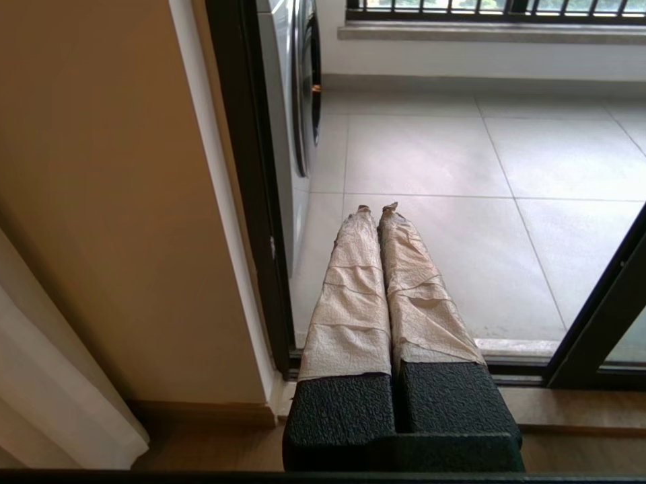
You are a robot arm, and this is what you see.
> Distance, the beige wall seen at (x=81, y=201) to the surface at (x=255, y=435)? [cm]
71.7 cm.
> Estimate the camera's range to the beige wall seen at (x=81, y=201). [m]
0.670 m.
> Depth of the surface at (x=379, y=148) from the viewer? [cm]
200.9 cm.
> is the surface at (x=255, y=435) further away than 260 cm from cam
No.
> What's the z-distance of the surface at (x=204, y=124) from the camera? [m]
0.559 m.
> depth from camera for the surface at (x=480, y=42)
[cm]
222.9 cm.
